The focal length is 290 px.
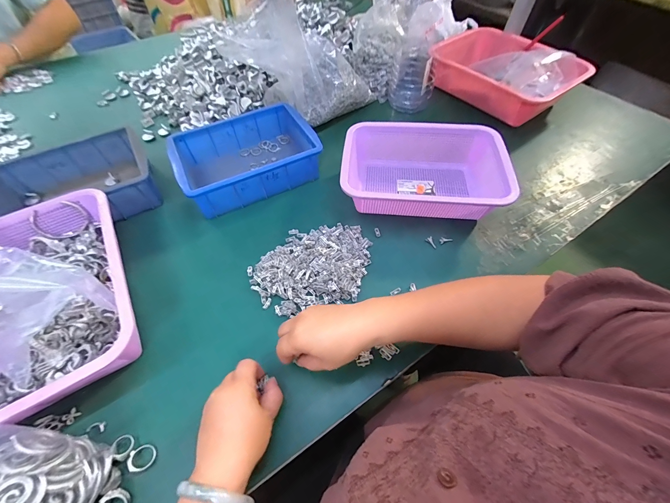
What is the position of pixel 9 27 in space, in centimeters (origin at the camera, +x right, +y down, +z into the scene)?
(-88.7, -61.0, 78.0)

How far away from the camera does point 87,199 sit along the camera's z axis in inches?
17.51

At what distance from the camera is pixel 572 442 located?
181 mm

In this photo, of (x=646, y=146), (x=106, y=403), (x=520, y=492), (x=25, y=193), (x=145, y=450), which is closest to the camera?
(x=520, y=492)

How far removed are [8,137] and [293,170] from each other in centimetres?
66.2

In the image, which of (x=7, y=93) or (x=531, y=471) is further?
(x=7, y=93)

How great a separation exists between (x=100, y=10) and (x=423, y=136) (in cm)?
254.6

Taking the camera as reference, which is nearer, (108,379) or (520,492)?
(520,492)

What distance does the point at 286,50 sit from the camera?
1.898 feet

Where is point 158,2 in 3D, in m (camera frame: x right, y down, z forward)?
(-1.109, -1.566, 1.803)

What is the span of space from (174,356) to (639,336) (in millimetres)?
476

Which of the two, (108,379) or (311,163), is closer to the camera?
(108,379)

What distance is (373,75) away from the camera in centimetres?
67.6

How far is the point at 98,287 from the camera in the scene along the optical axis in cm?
39.7

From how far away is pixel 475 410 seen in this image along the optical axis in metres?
0.235

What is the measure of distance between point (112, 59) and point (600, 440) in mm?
1231

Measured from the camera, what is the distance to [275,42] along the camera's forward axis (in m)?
0.574

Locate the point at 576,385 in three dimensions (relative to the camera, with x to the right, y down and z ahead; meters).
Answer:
(0.189, 0.104, 0.224)

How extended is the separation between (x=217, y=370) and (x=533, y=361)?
358 mm

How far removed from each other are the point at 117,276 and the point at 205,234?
15.6 cm

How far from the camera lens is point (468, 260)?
0.448 meters

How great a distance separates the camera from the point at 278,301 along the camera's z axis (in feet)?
1.349

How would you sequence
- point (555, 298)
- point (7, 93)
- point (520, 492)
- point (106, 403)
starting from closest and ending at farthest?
point (520, 492), point (555, 298), point (106, 403), point (7, 93)
